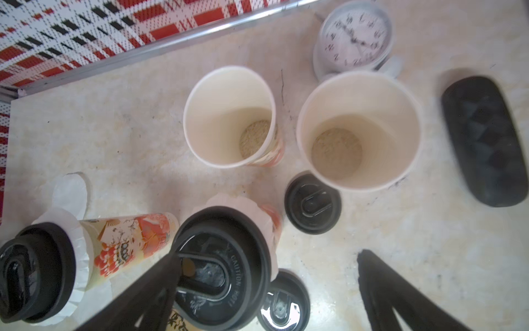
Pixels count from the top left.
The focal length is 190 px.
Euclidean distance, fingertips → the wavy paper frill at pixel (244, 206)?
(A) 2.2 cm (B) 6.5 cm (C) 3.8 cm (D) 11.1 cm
B
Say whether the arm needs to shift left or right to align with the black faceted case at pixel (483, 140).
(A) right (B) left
A
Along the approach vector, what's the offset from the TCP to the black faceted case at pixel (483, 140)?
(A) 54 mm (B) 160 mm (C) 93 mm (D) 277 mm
B
